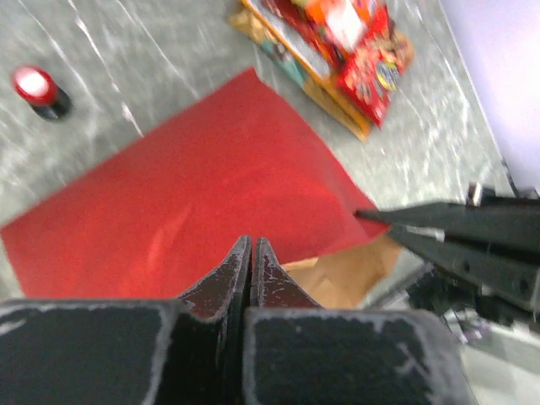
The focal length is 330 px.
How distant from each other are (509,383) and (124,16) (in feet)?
4.209

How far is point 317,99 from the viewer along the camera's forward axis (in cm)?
50.7

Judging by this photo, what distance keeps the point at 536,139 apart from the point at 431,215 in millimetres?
589

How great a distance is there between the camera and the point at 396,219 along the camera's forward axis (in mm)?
237

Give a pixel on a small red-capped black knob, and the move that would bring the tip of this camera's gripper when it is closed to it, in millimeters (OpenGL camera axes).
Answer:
(36, 89), offset (-235, 135, -179)

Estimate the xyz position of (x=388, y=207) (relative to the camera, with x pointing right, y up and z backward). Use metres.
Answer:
(0.202, -0.005, -0.558)

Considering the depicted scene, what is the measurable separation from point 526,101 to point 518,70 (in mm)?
61

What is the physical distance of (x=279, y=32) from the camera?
44.4cm

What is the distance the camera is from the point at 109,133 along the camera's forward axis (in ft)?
1.371

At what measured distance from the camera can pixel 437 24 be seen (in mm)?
612

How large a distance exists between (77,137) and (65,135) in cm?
1.3

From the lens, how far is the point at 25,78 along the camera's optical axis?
1.066ft

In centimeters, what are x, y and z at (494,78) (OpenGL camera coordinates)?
(44.2, 24.7, -63.9)

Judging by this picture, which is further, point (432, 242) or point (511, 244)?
point (432, 242)

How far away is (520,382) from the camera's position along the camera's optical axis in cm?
91.9

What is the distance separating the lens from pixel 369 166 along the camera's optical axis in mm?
548

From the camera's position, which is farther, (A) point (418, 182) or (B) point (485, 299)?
(A) point (418, 182)
